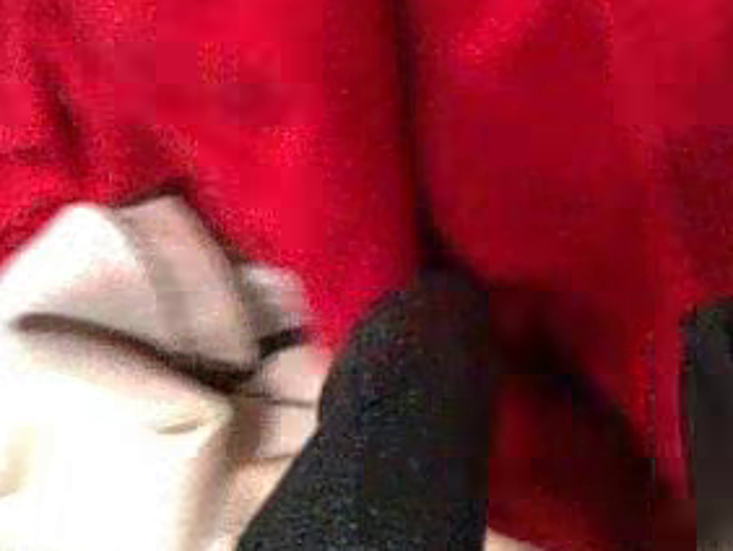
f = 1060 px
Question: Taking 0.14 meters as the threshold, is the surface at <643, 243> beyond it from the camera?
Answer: Nope

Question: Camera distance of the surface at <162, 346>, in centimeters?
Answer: Around 20.4 centimeters

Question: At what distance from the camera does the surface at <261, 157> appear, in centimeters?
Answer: Around 13.4 centimeters

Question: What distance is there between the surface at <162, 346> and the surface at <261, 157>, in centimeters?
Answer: Around 8.0 centimeters

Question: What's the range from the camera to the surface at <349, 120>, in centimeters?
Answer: Around 12.2 centimeters

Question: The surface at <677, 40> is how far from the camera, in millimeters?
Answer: Around 95 millimeters

